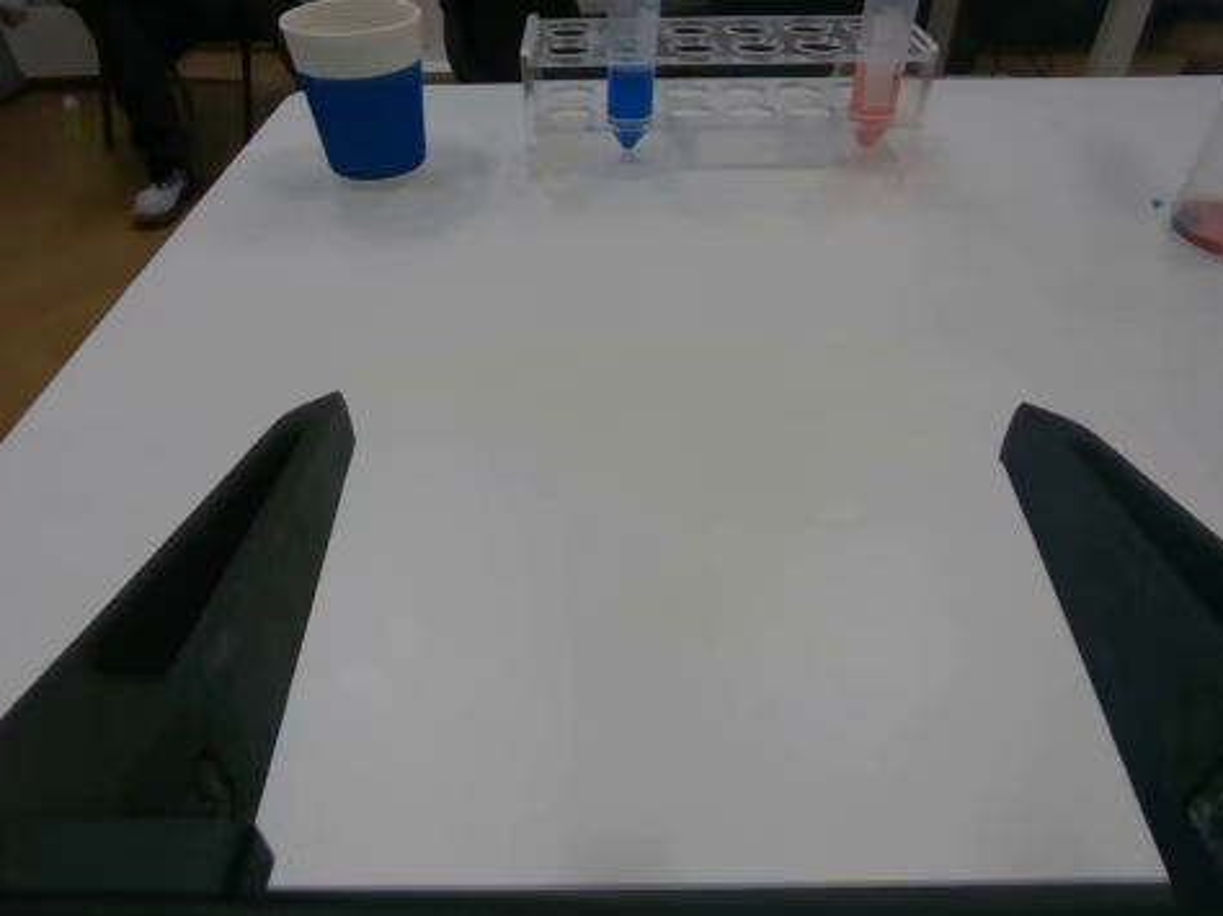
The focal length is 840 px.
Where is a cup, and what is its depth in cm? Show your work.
Position in the image: (352, 37)
Edge pixels: (308, 95), (421, 83)
Apparent size = √((421 − 308)² + (95 − 83)²) = 114 px
Physical size ≈ 6.3 cm
Depth = focal length × physical size ÷ apparent size = 840 × 6.3 ÷ 114 = 46.4 cm
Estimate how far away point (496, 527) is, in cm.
30.1
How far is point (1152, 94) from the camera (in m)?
0.604
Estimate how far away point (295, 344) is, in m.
0.384
